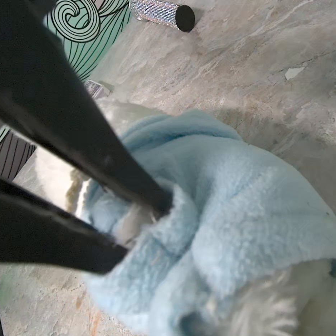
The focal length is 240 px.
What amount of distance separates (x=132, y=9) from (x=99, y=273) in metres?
0.600

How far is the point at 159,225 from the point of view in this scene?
0.074m

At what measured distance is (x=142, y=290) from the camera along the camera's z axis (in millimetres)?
71

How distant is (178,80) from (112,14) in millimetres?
448

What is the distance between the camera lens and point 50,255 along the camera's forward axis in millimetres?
66

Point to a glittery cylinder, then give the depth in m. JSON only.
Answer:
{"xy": [163, 12], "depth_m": 0.438}

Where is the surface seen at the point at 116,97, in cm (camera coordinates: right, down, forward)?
(-8.6, -12.2, 48.8)

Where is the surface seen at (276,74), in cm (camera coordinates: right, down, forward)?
(11.5, -9.4, 23.6)

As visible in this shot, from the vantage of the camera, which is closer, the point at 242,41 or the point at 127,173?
the point at 127,173

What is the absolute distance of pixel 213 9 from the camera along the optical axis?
15.70 inches

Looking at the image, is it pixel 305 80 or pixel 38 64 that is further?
pixel 305 80

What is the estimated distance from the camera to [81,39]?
0.684 m

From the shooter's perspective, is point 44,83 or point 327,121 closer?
point 44,83

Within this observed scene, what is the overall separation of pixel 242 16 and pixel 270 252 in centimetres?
36.6

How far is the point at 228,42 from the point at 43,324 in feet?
1.288

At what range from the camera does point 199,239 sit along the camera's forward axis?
0.214 ft

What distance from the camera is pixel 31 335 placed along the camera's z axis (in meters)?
0.335

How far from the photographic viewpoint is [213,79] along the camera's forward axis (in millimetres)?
311
